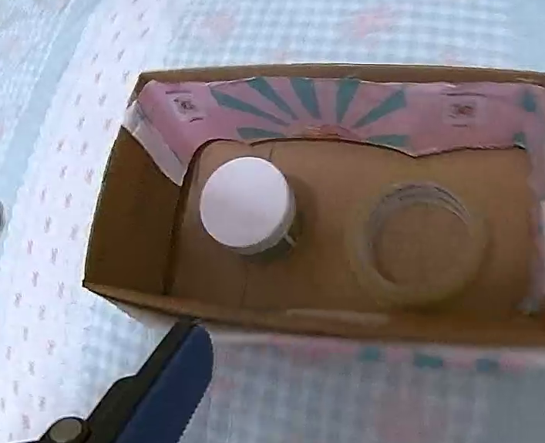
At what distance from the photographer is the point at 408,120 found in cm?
32.5

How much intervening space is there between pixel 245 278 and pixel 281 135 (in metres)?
0.122

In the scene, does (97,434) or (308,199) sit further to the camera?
(308,199)

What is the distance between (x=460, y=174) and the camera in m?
0.347

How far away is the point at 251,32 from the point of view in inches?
18.34

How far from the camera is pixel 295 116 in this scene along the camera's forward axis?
1.194 ft

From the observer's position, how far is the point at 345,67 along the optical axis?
30.1 centimetres

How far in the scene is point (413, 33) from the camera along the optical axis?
39.7cm

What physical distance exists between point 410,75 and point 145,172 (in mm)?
225

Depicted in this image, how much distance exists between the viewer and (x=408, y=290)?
0.334 meters

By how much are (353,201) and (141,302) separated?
181 millimetres

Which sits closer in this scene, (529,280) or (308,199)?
(529,280)

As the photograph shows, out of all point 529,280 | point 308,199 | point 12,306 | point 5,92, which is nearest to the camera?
point 529,280

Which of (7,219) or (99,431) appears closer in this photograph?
(99,431)

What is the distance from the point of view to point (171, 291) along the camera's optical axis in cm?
40.5

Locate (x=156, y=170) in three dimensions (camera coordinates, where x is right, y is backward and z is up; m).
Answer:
(-0.100, -0.398, 0.041)

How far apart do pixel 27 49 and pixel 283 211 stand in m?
0.557

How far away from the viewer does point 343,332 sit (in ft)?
0.853

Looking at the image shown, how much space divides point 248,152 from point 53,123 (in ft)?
0.966

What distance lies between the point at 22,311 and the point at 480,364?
461mm

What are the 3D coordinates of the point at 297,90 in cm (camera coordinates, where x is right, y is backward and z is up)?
(1.6, -33.2, 9.3)

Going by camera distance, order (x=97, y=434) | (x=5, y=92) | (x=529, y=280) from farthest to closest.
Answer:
1. (x=5, y=92)
2. (x=529, y=280)
3. (x=97, y=434)

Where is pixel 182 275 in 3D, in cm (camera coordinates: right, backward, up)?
(-7.9, -40.7, -4.7)
